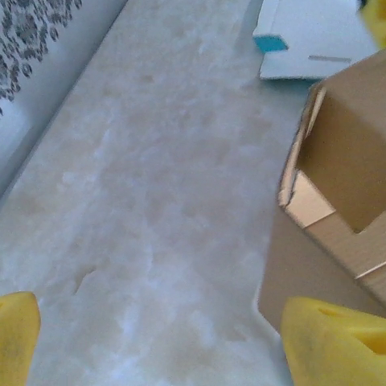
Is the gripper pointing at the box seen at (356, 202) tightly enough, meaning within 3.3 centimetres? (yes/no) No
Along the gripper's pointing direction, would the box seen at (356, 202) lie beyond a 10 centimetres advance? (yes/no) No
